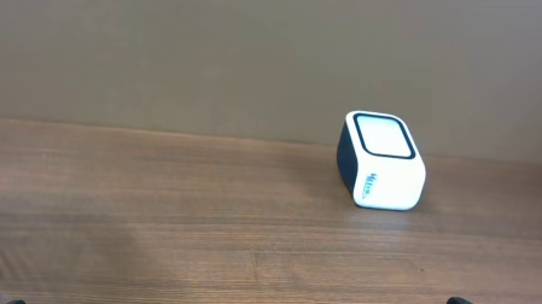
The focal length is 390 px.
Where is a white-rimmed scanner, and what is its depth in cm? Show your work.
Pixel: (380, 165)
Edge pixels: (336, 156), (423, 164)
Apparent span = √((423 - 336)² + (164 - 156)²) = 87 px
Physical span ≈ 11.4 cm
Depth = focal length · physical span / apparent span = 390 · 11.4 / 87 = 51.1 cm
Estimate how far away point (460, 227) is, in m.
0.490
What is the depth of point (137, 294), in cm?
32.7
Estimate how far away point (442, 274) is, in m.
0.404
